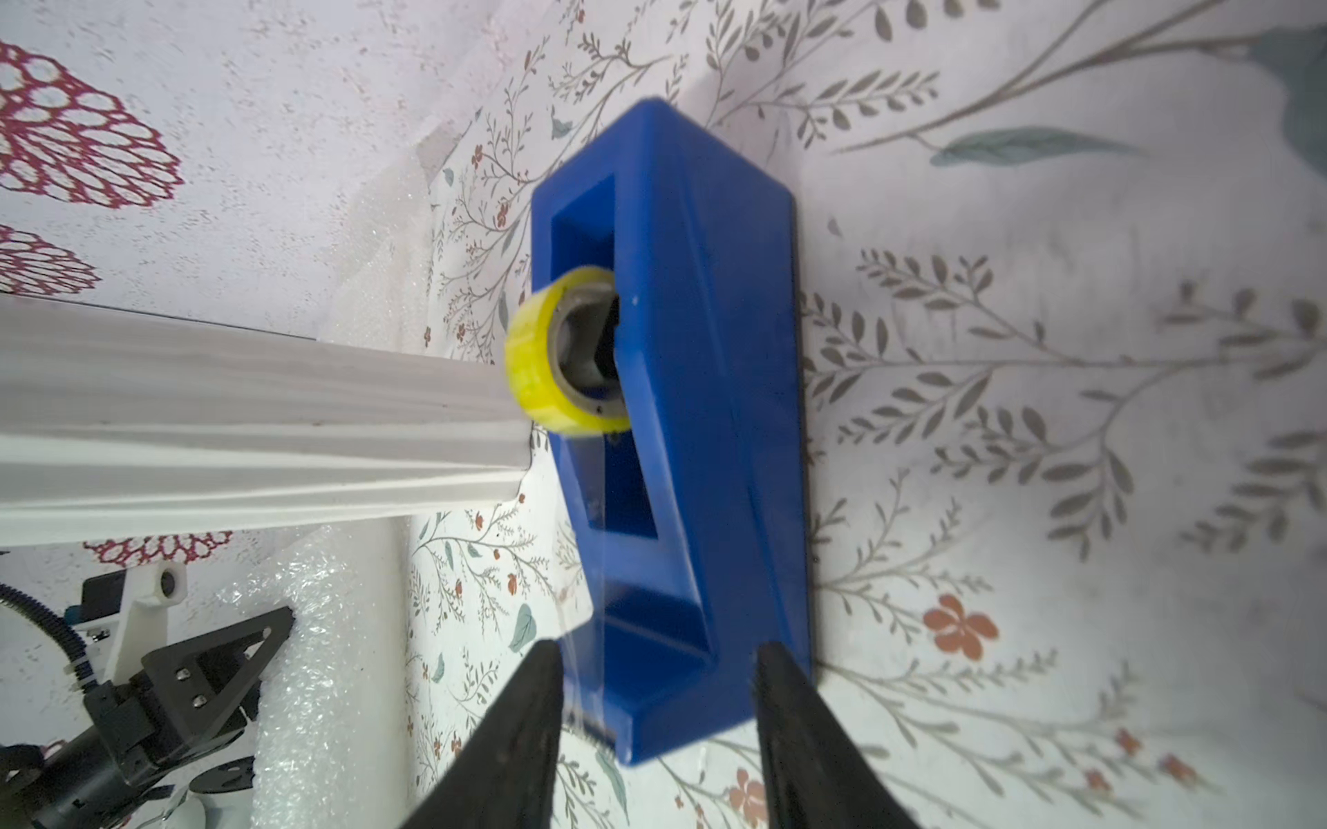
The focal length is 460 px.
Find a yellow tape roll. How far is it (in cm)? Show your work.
Position in the image: (546, 358)
Edges: (504, 360), (612, 349)
Size in the image = sqrt((612 - 504)^2 + (360 - 349)^2) = 109 px
True size: about 2.9 cm
Depth = focal length * true size / size in the image = 460 * 2.9 / 109 = 12.2 cm
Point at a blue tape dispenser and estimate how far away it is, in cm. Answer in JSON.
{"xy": [703, 373], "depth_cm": 11.4}
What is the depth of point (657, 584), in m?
0.12
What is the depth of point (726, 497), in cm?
11.7
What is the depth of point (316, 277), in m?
0.64
